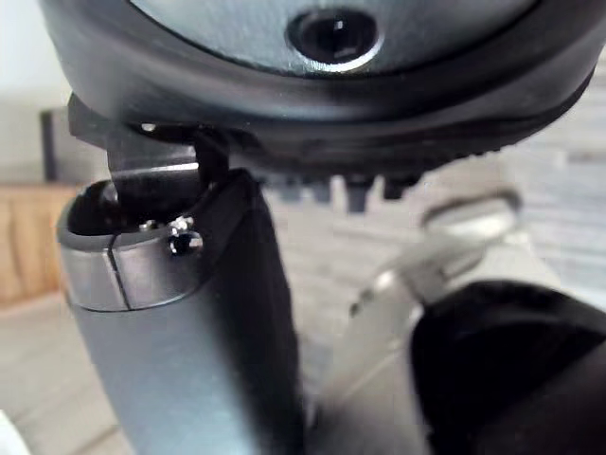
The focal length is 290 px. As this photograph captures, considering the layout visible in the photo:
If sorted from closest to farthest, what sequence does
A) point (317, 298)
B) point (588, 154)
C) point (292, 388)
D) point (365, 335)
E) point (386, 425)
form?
point (292, 388)
point (386, 425)
point (365, 335)
point (588, 154)
point (317, 298)

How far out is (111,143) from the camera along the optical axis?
0.05m

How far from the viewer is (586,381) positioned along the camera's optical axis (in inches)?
2.90

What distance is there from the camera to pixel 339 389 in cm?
12.1

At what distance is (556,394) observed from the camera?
0.08 m

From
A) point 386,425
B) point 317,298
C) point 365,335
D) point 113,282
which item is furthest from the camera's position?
point 317,298

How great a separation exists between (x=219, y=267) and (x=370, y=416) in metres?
0.09

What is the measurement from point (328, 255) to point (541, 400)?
0.72 metres

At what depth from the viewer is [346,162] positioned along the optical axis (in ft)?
0.22

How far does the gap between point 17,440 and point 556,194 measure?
1035 mm

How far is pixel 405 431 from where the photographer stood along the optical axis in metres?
0.10

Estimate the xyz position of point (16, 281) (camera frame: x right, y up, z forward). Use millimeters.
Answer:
(-914, -156, 878)

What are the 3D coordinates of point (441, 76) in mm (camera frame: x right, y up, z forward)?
(21, 25, 46)

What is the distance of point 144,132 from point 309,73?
1.27 inches

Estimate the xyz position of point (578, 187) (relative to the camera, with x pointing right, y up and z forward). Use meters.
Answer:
(0.498, 0.081, 0.523)

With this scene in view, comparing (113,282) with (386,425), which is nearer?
(113,282)

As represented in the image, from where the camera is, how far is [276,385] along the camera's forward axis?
0.07 m

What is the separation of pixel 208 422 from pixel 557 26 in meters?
0.09

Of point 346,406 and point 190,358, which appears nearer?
point 190,358

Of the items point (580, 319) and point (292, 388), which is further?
point (580, 319)

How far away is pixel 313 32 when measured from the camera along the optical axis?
4.1 cm

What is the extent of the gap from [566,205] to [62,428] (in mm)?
996

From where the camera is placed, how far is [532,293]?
153mm
